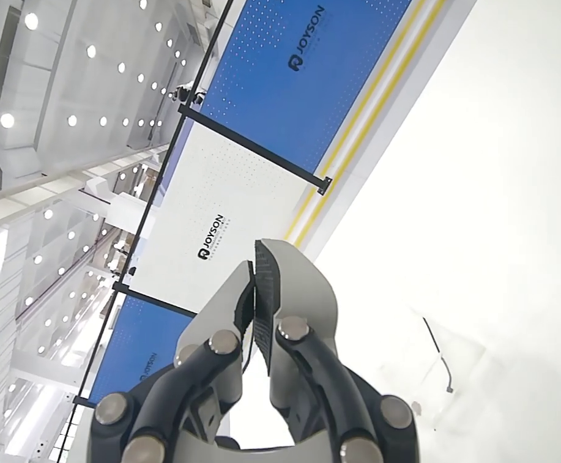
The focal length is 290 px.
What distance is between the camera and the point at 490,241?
307mm

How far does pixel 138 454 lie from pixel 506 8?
2.061 ft

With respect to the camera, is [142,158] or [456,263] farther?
[142,158]

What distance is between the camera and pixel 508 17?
0.41 m

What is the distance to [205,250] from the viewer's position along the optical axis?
2.02 meters

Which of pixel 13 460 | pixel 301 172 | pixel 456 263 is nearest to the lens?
pixel 456 263

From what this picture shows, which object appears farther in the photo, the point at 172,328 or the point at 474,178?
the point at 172,328

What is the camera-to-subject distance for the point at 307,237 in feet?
6.79

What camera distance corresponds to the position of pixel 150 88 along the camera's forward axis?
7.52m

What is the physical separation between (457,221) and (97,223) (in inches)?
288.06

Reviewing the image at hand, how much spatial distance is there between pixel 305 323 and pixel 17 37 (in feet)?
18.34

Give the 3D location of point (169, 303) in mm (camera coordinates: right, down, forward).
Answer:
(-829, 548, 2077)

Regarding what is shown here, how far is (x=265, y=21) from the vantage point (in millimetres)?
1808

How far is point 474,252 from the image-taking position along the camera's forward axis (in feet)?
1.04

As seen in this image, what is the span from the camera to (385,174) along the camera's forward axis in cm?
52.7

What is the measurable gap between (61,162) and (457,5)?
247.25 inches

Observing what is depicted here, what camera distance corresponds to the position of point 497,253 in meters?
0.29

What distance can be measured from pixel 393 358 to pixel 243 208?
172.6cm

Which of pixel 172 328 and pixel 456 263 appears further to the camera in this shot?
pixel 172 328

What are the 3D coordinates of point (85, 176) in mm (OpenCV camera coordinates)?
(-3613, -974, 5183)

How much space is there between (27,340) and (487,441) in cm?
710.7

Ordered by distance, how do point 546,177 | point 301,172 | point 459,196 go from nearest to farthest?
point 546,177, point 459,196, point 301,172

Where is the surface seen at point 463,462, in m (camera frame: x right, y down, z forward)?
(0.154, 0.194, 0.235)
